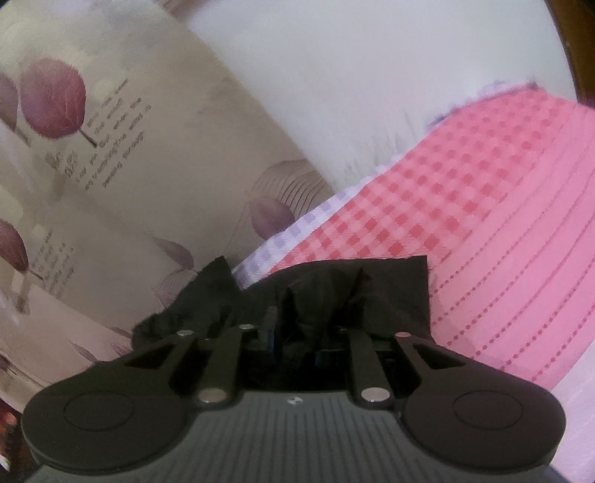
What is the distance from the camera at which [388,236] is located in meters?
0.260

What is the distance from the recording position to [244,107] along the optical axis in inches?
11.68

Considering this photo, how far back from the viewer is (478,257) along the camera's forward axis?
0.178m

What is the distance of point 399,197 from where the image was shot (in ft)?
0.933

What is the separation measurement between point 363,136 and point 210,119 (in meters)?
0.200

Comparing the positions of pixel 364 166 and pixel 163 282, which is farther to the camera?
pixel 163 282

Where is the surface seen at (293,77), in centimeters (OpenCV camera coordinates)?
(-0.5, -21.3, 29.2)

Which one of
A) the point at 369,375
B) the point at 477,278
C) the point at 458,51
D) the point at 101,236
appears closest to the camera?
the point at 369,375

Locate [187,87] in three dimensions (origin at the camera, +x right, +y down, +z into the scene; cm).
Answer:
(-12.8, -19.1, 26.4)

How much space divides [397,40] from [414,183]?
20.2 cm

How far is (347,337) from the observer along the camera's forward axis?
8.9 centimetres

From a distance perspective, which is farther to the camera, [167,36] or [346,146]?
[346,146]

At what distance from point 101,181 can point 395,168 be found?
14.77 inches

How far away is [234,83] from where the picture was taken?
279 millimetres

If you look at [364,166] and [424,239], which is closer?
[424,239]

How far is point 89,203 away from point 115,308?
0.204 m

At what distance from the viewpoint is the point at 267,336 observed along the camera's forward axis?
0.093 metres

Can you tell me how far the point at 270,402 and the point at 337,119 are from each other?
0.346 meters

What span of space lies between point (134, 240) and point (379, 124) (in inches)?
15.42

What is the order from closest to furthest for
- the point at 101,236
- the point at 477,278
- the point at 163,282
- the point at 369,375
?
the point at 369,375, the point at 477,278, the point at 101,236, the point at 163,282

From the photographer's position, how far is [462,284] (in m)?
0.176

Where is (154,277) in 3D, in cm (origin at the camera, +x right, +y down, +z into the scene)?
(-23.6, 4.3, 41.4)

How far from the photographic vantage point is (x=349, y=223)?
315mm
